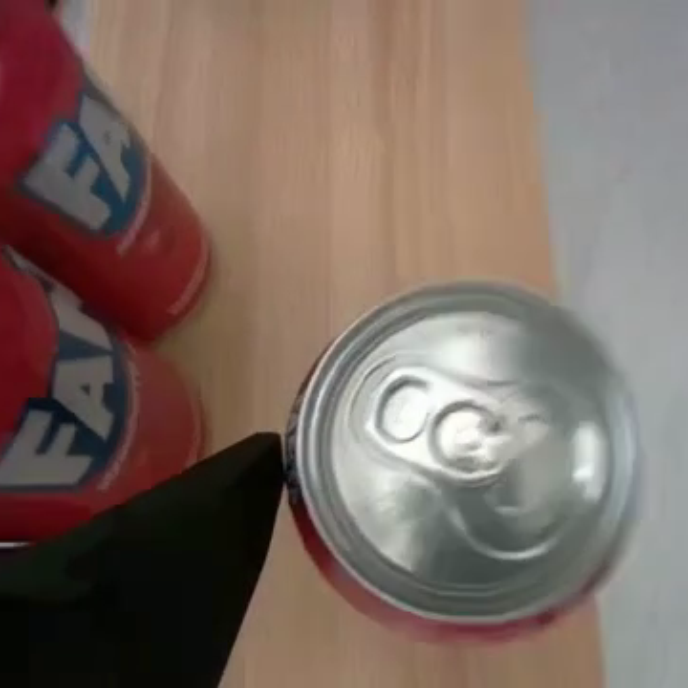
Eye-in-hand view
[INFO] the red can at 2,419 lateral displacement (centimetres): 8.7 to the left
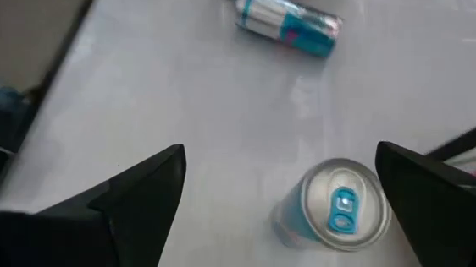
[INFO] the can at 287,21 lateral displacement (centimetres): 3.0 to the right
